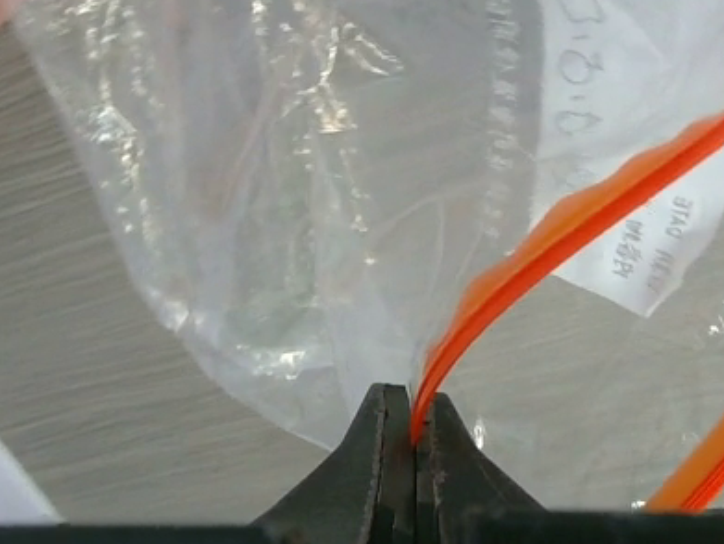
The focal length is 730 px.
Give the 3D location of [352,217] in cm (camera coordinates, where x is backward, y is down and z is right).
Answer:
(-32.7, -2.4, -0.4)

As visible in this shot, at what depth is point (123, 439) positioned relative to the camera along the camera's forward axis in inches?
17.35

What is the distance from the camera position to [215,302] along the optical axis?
1.208 ft

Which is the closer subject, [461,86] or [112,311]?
[461,86]

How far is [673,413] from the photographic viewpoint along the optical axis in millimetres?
331

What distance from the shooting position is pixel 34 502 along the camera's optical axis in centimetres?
49.6

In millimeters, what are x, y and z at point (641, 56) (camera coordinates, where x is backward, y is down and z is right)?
(-264, -80, 103)

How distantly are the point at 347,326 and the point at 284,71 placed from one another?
0.121 meters

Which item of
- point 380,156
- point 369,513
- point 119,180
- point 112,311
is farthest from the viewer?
point 112,311

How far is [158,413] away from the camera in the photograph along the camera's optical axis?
1.381ft

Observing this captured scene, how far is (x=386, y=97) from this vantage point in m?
0.299

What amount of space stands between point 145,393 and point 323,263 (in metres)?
0.147

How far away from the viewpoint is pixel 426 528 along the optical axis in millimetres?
81

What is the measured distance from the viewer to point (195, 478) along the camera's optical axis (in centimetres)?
44.1

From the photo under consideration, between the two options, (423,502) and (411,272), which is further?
(411,272)

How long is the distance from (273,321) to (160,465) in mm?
145

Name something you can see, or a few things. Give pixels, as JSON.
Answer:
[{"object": "stiffer zipper strip", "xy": [649, 176]}]

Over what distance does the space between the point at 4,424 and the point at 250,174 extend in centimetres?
25.6
